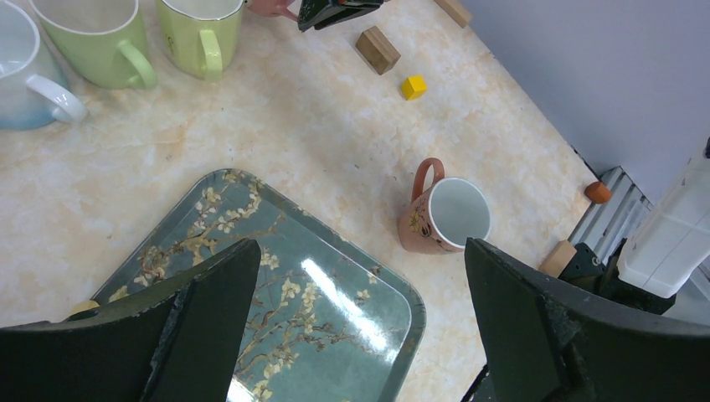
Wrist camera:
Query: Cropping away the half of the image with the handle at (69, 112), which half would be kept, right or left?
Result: right
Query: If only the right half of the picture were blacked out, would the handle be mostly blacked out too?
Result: no
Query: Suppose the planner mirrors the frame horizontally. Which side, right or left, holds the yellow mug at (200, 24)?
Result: right
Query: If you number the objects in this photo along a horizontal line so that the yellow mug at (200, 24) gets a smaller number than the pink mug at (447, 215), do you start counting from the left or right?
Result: left
